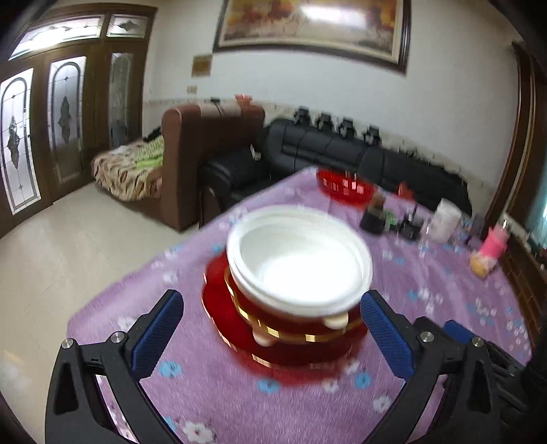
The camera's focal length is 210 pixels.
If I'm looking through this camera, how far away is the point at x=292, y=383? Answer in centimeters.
17.5

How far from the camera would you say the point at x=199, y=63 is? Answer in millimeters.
1727

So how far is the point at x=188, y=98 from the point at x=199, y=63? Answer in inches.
18.7

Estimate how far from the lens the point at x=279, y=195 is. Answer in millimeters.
518

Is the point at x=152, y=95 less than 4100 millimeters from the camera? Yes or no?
yes

